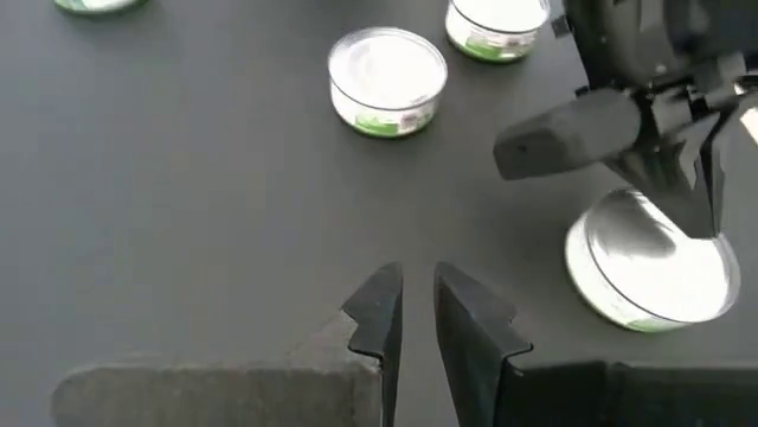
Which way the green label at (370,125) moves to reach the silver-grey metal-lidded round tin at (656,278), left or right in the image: right.
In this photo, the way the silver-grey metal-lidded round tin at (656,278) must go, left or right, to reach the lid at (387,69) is left.
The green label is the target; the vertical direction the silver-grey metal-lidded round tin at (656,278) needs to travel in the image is up.
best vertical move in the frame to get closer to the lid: up
